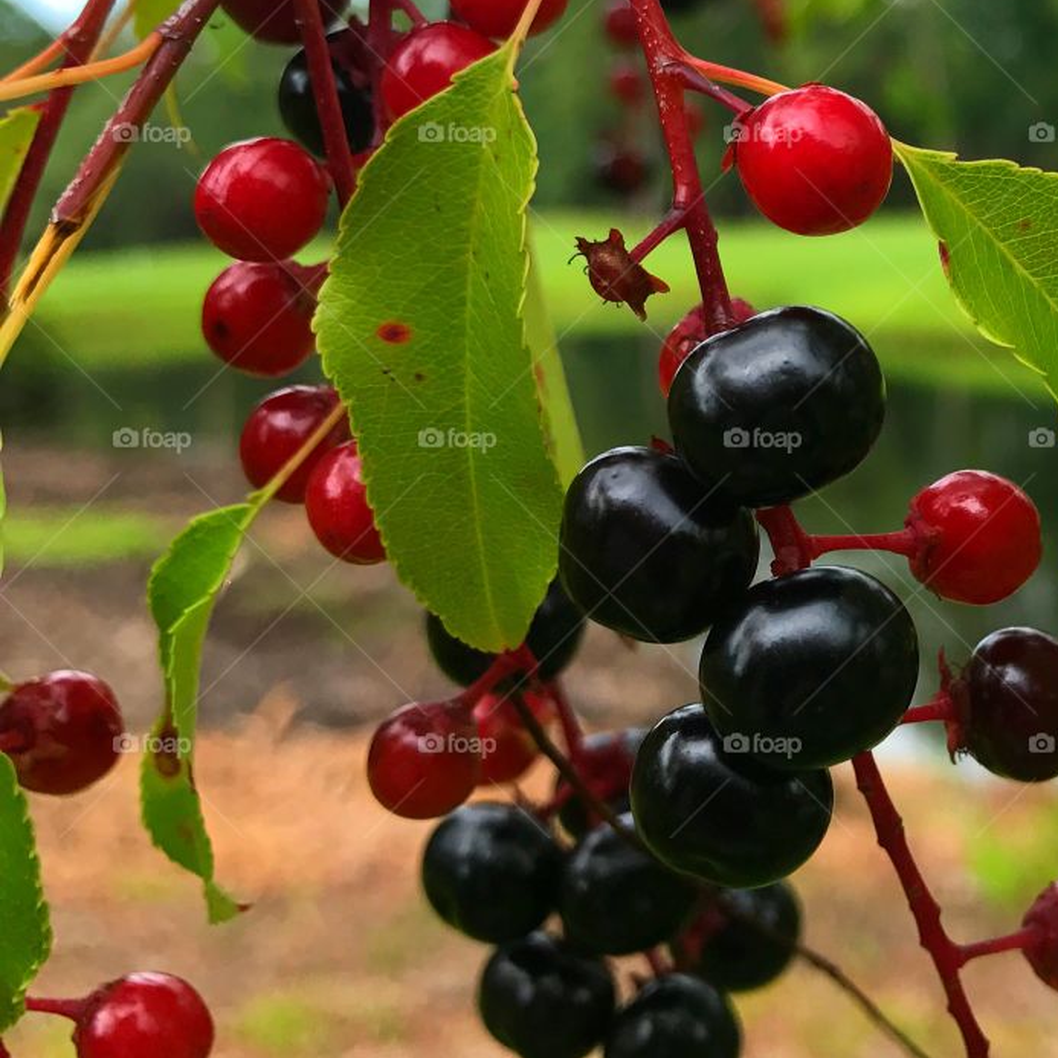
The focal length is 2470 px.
### How far does the glossy red fruit at <812, 159> lie from the point of view of this shot? (in inches) Format: JSON
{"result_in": 4.4}

### Give the depth of the small green leaf at <451, 358> relative to the camera. (in inches) Format: JSON
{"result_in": 4.7}

### Camera-to-point at <1040, 703> range? (in inches) Format: JSON
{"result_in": 4.8}

### For this image, determine the depth of the black berry at <779, 405>. (in inches) Format: JSON
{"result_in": 4.2}

### How much distance separates the camera from the point at <365, 278>? (in inches) Format: JSON
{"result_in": 4.6}

### Please verify whether the lens is less than 6.4 in from the point at <486, 564>. Format: JSON
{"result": true}

### Depth estimate for the point at <1026, 258>, please. (in inches) Format: JSON
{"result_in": 4.6}

### dist the point at <1026, 258> to the small green leaf at <451, 358>? (in inches) Format: JSON
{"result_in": 1.1}

